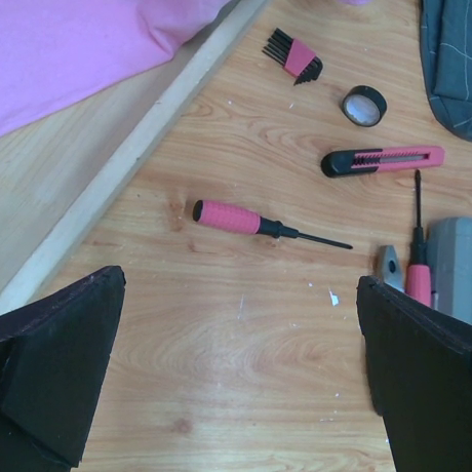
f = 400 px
(1) Viewing this photo on a small screen that starts at the top and scrolls down, which of the pink-handled screwdriver located at (221, 215) or the long screwdriver located at (420, 287) comes into view last?
Solution: the long screwdriver
(2) If the image were cropped to keep only x < width / 2, would the long screwdriver located at (420, 287) be cut out?
Solution: yes
(3) If this picture were rotated 90 degrees counterclockwise, which of the pink-handled screwdriver located at (221, 215) or the long screwdriver located at (420, 287) would be further left?
Solution: the pink-handled screwdriver
(4) If the aim is to nudge the pink-handled screwdriver located at (221, 215) so it ends up further from the long screwdriver located at (420, 287), should the gripper contact the pink-handled screwdriver located at (221, 215) on its left or right side from the camera's perspective?
Solution: right
